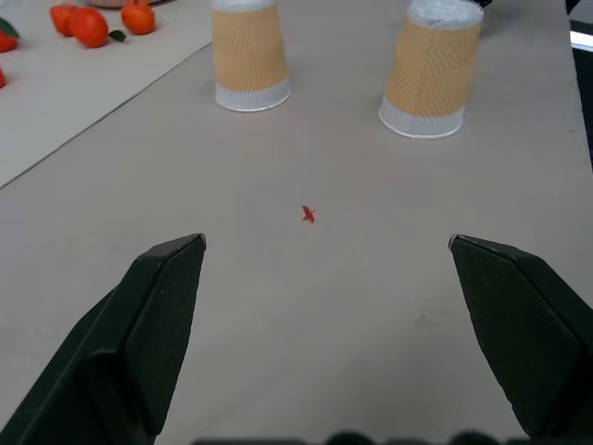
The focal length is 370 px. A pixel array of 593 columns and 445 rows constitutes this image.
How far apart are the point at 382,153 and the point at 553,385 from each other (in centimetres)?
23.1

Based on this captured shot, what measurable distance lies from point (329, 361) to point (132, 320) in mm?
123

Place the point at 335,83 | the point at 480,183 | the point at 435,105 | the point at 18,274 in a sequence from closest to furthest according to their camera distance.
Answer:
the point at 18,274 → the point at 480,183 → the point at 435,105 → the point at 335,83

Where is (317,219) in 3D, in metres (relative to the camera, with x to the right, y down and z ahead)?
(0.012, -0.002, 0.233)

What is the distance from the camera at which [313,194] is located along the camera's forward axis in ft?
0.820

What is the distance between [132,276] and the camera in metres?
0.071

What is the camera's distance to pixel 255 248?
21.8 cm

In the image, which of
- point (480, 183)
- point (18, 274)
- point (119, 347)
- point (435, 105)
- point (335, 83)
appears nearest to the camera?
point (119, 347)

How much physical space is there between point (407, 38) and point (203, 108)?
183 mm

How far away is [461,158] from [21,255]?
0.301 metres

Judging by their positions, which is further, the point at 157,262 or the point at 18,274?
the point at 18,274

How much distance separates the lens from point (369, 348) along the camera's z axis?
0.169 metres

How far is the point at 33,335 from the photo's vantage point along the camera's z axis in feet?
0.602

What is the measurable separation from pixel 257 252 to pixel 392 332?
8.8 cm

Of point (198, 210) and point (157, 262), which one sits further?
point (198, 210)

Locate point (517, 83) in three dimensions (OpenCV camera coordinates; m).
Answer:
(0.207, -0.131, 0.344)

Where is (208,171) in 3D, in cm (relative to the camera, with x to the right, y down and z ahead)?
(-6.6, -3.8, 27.2)

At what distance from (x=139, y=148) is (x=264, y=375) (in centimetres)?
21.6

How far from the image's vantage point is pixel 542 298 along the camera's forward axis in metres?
0.066

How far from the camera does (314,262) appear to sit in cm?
20.9

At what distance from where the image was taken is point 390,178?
0.258 m

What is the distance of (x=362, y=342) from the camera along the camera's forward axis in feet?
0.563

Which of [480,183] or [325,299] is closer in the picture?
[325,299]
